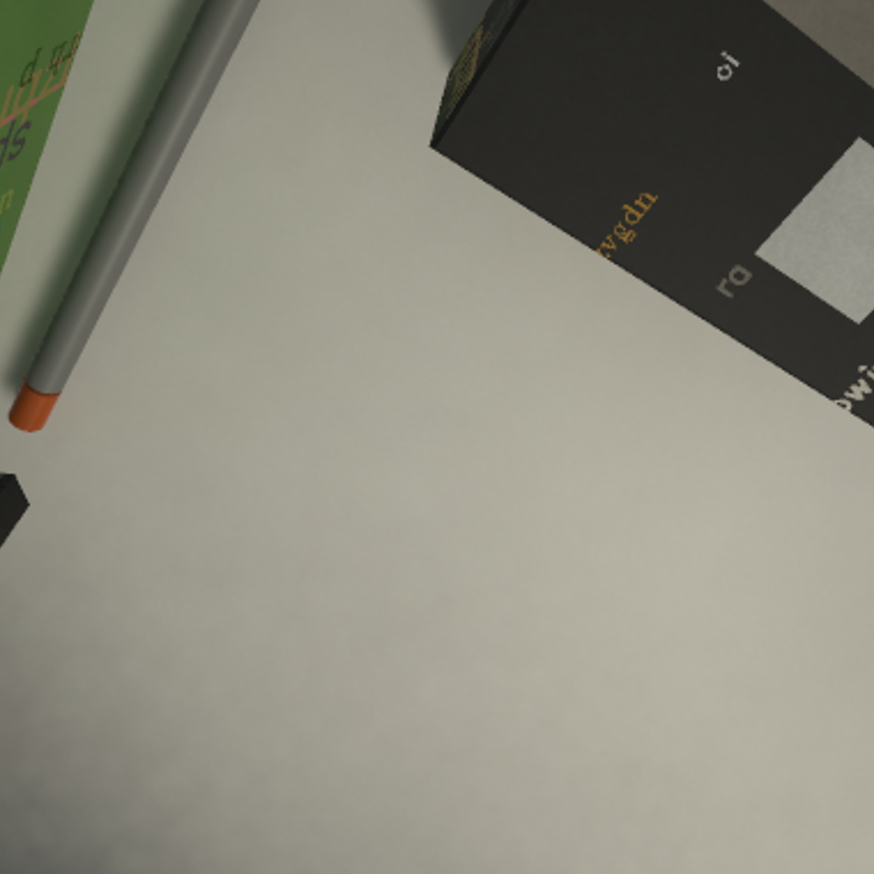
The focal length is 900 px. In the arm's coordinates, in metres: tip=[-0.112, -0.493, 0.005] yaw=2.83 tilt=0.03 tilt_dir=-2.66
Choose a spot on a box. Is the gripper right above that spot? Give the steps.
Box: pixel (868, 79)
Going straight down, the gripper lands at: (491, 189)
Error right in the picture: about 0.052 m
Error up in the picture: about 0.029 m
Picture right, in the arm's axes = (cos(yaw), sin(yaw)) = (cos(2.83), sin(2.83)) = (-0.952, 0.307)
Picture up, in the arm's axes = (-sin(yaw), cos(yaw)) = (-0.307, -0.952)
Move = error right * picture right + error up * picture up = 0.052 * (-0.952, 0.307) + 0.029 * (-0.307, -0.952) = (-0.058, -0.012) m
Goal = tip + move = (-0.112, -0.493) + (-0.058, -0.012) = (-0.170, -0.505) m
Distance to move = sqrt((-0.058)^2 + (-0.012)^2) = 0.059 m
Lined up (within 0.02 m)? 0.059 >= 0.02, so no
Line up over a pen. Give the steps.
Pen: pixel (166, 134)
Going straight down, the gripper lands at: (491, 189)
Error right in the picture: about -0.054 m
Error up in the picture: about 0.015 m
Picture right, in the arm's axes = (cos(yaw), sin(yaw)) = (cos(2.83), sin(2.83)) = (-0.952, 0.307)
Picture up, in the arm's axes = (-sin(yaw), cos(yaw)) = (-0.307, -0.952)
Move = error right * picture right + error up * picture up = -0.054 * (-0.952, 0.307) + 0.015 * (-0.307, -0.952) = (0.047, -0.031) m
Goal = tip + move = (-0.112, -0.493) + (0.047, -0.031) = (-0.065, -0.524) m
Distance to move = sqrt(0.047^2 + (-0.031)^2) = 0.056 m
Lined up to begin with (within 0.02 m)? 0.056 >= 0.02, so no
